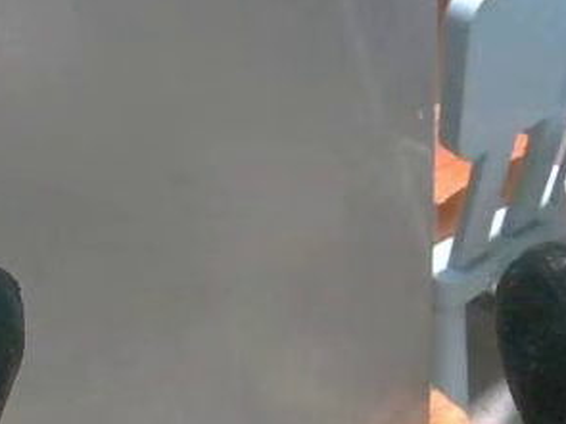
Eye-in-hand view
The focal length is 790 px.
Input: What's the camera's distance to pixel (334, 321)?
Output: 22.1 in
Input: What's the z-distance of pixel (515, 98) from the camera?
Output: 29.8 in
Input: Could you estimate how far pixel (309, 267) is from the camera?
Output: 20.4 in
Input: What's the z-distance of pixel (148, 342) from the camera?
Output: 17.4 in
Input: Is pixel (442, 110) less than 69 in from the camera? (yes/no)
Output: yes
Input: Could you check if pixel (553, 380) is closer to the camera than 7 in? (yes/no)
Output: yes
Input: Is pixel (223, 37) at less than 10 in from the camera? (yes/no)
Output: no
